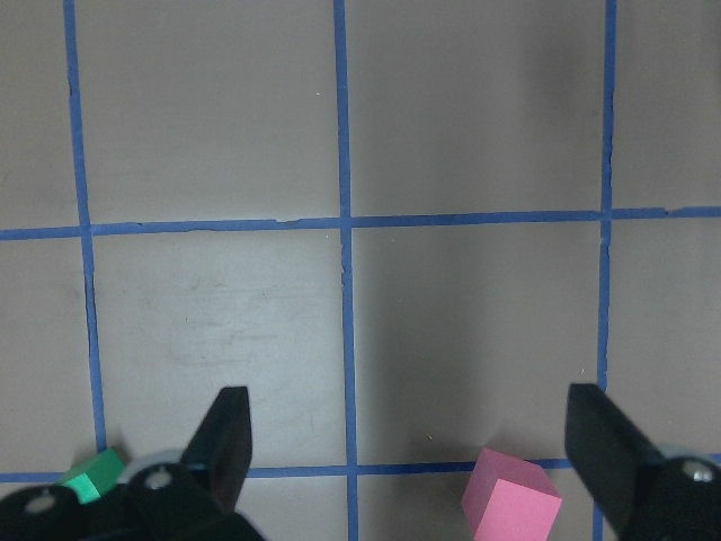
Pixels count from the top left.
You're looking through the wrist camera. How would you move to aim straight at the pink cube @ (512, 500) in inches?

4.0 right, 8.3 down

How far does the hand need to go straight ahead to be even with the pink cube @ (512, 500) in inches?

9.8

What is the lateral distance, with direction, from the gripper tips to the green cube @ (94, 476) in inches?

10.1 left

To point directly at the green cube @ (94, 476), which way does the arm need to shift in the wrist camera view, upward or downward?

down

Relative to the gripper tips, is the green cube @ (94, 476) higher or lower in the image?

lower

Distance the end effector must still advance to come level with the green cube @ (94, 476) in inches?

10.1

